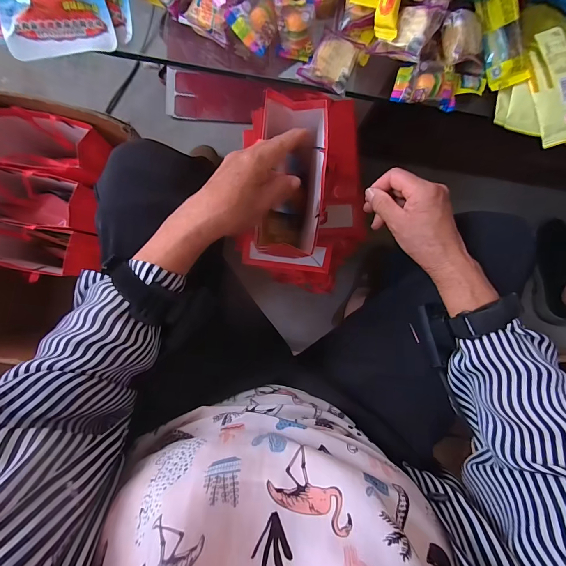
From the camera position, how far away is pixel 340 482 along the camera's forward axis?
22.4 centimetres

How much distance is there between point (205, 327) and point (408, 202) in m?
0.26

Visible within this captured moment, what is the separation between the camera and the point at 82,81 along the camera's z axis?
31.46 inches

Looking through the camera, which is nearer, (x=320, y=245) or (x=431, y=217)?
(x=431, y=217)

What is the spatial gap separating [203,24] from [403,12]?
199 millimetres

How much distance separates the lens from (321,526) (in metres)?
0.20

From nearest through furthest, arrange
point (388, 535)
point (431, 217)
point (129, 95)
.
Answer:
point (388, 535) → point (431, 217) → point (129, 95)

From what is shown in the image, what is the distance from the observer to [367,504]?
0.682 feet

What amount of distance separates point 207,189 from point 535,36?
0.39m

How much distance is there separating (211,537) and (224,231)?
223mm

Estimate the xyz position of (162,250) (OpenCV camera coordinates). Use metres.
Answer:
(-0.105, -0.028, 0.272)

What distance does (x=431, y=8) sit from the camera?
0.976 ft

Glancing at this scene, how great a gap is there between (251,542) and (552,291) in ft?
2.90

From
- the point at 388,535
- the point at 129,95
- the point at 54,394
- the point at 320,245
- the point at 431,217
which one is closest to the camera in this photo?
the point at 388,535

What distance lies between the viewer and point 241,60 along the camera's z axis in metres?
0.78

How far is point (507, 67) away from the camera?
1.076ft

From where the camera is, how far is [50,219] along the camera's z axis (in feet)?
2.00

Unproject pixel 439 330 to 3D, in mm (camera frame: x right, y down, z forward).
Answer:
(165, 50, 331)

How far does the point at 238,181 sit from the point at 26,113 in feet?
1.57

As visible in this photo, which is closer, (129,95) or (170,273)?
(170,273)

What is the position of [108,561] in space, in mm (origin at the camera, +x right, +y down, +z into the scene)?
(-109, 173, 195)

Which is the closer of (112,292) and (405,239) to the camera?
(112,292)

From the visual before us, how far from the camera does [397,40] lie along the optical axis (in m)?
0.31
